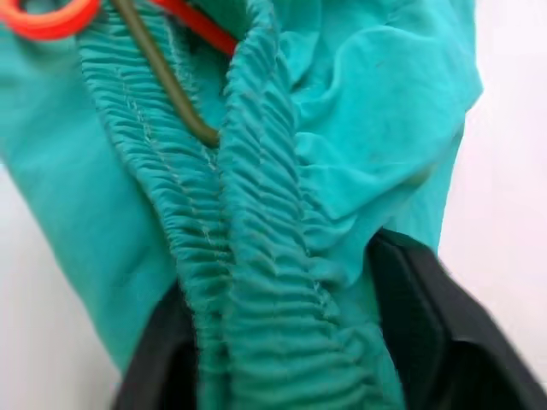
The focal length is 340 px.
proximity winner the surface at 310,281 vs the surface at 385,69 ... the surface at 310,281
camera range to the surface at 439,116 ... 3 inches
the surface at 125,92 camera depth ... 3 inches
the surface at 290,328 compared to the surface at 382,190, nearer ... the surface at 290,328
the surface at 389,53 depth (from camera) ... 4 inches
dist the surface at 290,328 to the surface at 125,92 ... 3 inches
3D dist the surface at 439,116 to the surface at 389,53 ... 1 inch
